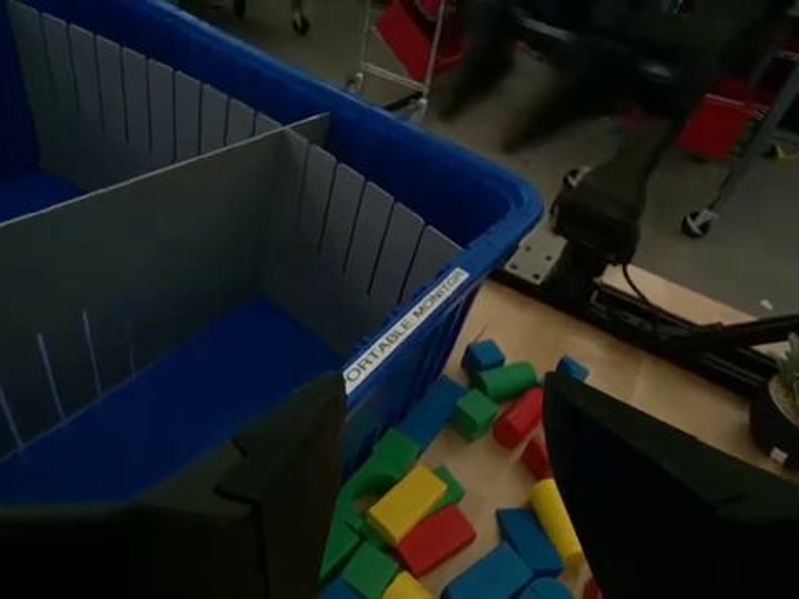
Compared with 0.018 metres, is the yellow block at (401, 508) narrower? No.
Measured from the camera's view, what's the offset of the red block at (438, 538) from the yellow block at (401, 508) in left/right, up/down and forward/back? 0.027 metres right, 0.023 metres down, 0.002 metres forward.
